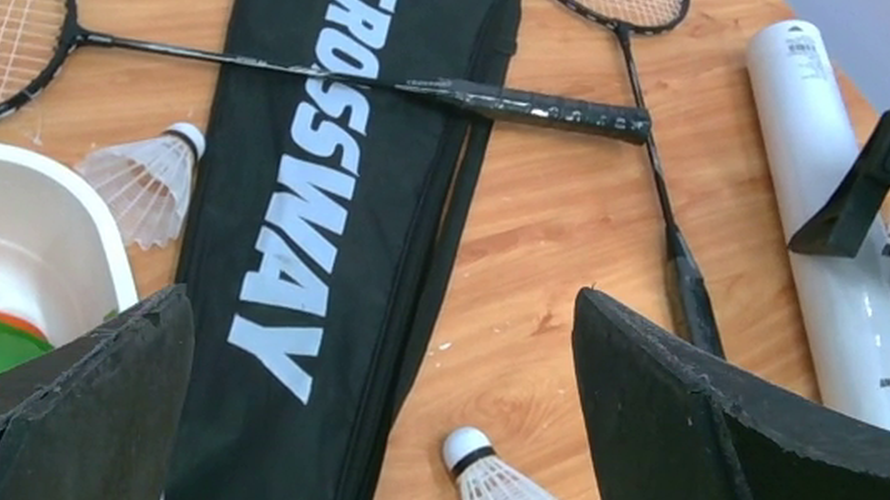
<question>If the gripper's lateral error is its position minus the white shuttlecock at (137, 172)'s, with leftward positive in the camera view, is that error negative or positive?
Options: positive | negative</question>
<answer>negative</answer>
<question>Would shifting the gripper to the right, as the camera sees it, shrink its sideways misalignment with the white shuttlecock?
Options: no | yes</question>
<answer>no</answer>
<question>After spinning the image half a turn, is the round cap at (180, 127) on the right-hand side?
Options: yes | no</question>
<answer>yes</answer>
